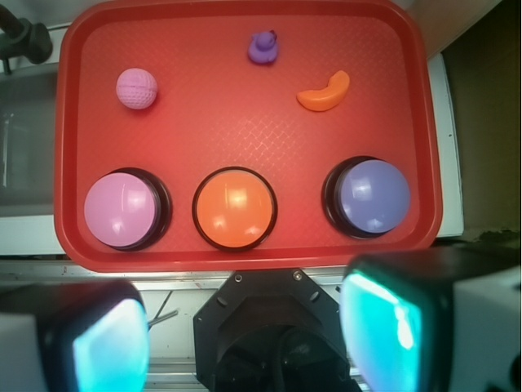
A gripper closing on the pink golf ball needs an opening of about 4.2 cm.
The z-distance from the camera to the red tray is 30.2 cm.
Edge to edge, the orange button at (x=235, y=208) spans 8.2 cm.
The vector from the purple duck at (x=262, y=47) to the orange button at (x=235, y=208) has a length of 18.2 cm.
From the lens, the small glossy orange crescent toy is about 29.5 cm away.
The orange button at (x=235, y=208) has a depth from the camera of 25.6 cm.
